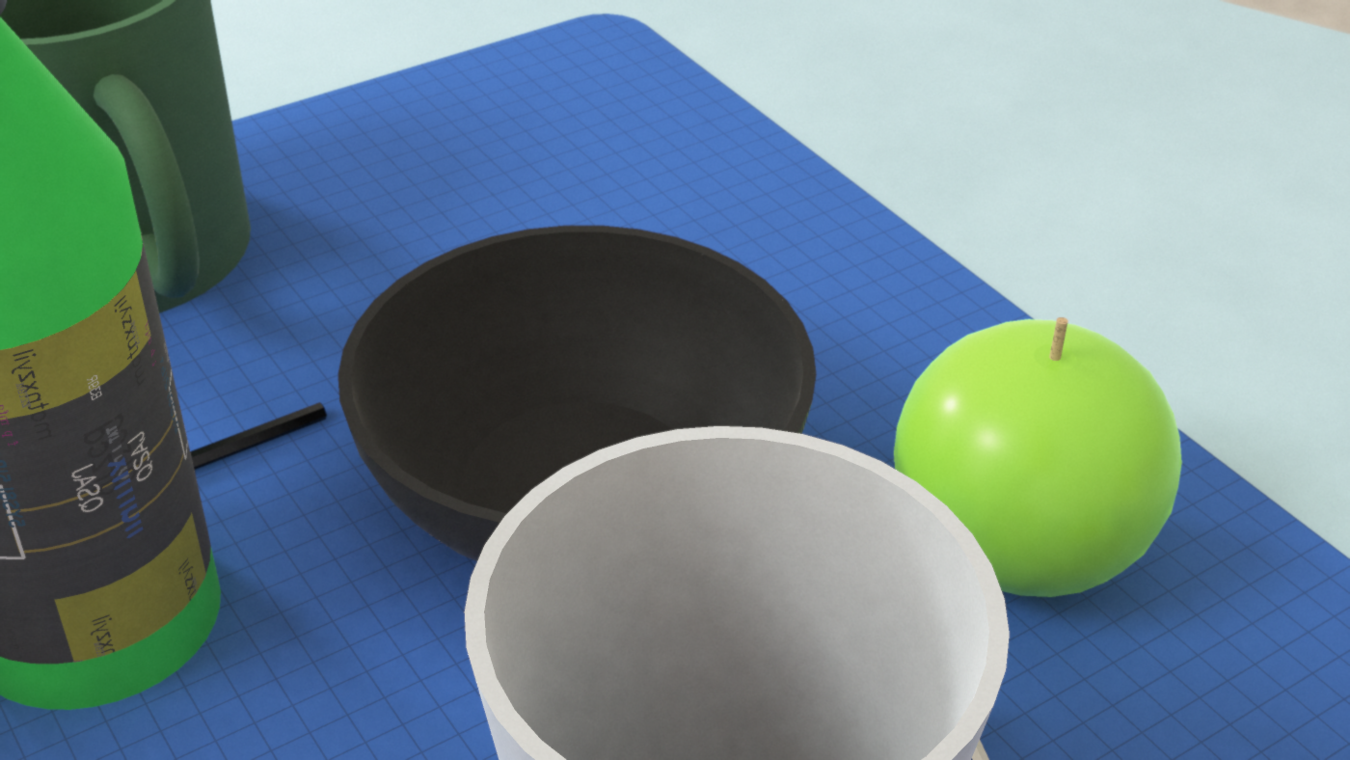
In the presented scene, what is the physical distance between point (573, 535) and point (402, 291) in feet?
0.484

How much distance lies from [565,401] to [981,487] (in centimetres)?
12.3

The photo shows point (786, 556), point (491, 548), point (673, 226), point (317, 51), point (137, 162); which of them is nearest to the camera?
point (491, 548)

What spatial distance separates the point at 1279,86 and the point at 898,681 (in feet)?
1.197

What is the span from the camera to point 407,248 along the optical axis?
0.509m

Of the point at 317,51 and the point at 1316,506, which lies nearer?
the point at 1316,506

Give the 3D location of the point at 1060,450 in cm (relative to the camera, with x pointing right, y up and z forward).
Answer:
(8.1, -1.5, 36.8)

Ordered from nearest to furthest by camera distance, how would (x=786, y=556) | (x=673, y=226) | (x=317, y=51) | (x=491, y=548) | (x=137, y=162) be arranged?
(x=491, y=548) → (x=786, y=556) → (x=137, y=162) → (x=673, y=226) → (x=317, y=51)

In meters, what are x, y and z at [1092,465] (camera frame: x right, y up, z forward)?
(0.088, -0.018, 0.368)

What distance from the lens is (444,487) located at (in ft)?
1.378

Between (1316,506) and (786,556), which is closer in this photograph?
(786,556)

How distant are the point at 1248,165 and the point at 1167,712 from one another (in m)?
0.234

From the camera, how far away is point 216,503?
1.398 ft

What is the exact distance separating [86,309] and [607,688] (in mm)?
119

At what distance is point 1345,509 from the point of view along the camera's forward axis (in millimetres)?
432

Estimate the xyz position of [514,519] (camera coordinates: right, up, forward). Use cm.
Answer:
(-2.6, -2.3, 28.1)

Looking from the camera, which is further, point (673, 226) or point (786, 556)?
point (673, 226)

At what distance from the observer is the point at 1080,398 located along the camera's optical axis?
0.372 m

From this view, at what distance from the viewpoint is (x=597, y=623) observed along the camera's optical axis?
308 millimetres

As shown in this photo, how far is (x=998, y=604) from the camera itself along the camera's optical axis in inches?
10.56

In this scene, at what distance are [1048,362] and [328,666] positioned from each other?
17.2cm

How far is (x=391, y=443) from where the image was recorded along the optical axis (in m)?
0.413

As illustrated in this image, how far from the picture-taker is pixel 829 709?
0.321m
